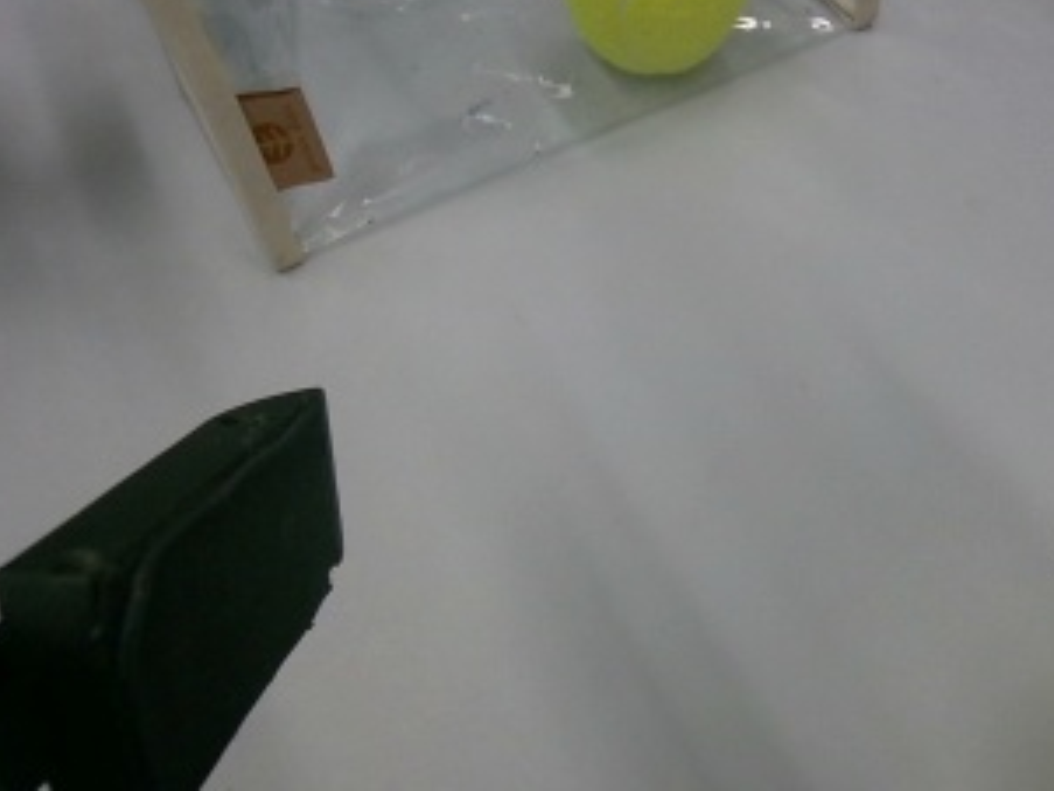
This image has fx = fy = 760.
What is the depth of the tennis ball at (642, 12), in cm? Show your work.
Physical size ≈ 5.9 cm
Endpoints: (572, 12), (740, 12)
Size in the image = 740 - 572 = 168 px
Depth = focal length × physical size / size in the image = 760 × 5.9 / 168 = 26.7 cm
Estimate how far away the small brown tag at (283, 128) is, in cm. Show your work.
Physical size ≈ 2.9 cm
Endpoints: (269, 92), (305, 183)
Size in the image = √((305 - 269)² + (183 - 92)²) = 98 px
Depth = focal length × physical size / size in the image = 760 × 2.9 / 98 = 22.5 cm
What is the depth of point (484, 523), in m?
0.21
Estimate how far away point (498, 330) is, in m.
0.24
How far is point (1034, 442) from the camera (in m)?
0.22
